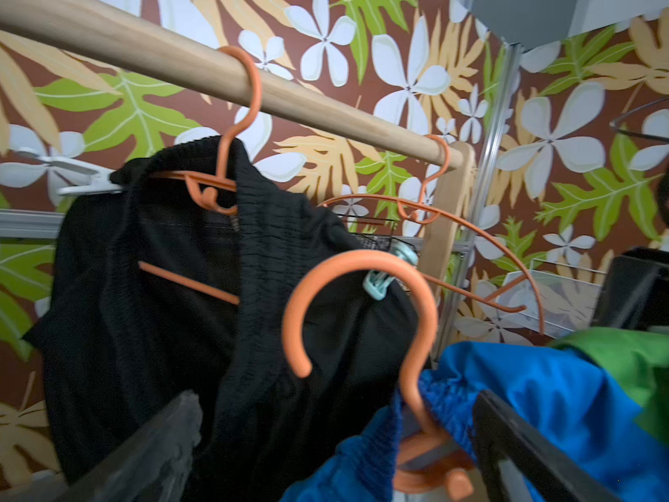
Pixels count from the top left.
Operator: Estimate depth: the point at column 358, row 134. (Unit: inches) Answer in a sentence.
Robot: The distance from the camera to the point at column 358, row 134 is 11 inches.
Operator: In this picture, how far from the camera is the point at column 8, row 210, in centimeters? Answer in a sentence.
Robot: The distance from the camera to the point at column 8, row 210 is 36 centimeters.
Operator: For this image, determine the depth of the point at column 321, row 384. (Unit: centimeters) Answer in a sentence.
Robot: The distance between the lens and the point at column 321, row 384 is 21 centimeters.
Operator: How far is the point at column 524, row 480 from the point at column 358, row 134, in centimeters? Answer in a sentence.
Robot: Going straight from the point at column 524, row 480 to the point at column 358, row 134 covers 27 centimeters.
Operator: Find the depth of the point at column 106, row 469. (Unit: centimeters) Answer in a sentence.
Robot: The distance from the camera to the point at column 106, row 469 is 6 centimeters.
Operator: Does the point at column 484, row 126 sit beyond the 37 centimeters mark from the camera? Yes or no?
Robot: yes
